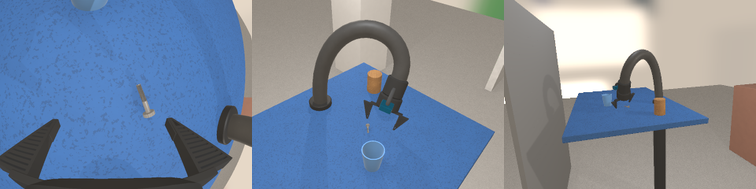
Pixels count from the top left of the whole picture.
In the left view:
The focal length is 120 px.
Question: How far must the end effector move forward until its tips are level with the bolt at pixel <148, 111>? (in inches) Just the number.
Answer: 1.1

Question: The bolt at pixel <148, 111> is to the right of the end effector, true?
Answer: Yes

